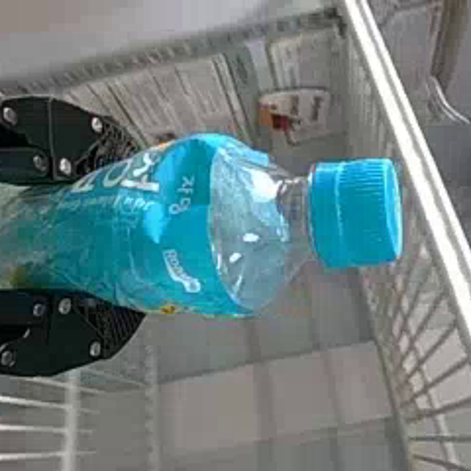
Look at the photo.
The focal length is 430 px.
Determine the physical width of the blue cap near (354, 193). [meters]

My estimate is 0.025 m.

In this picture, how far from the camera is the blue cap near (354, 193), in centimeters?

11.4 cm or so.

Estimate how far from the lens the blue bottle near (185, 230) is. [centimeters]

11.2 cm.

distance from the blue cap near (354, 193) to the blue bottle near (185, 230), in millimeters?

They're about 46 mm apart.

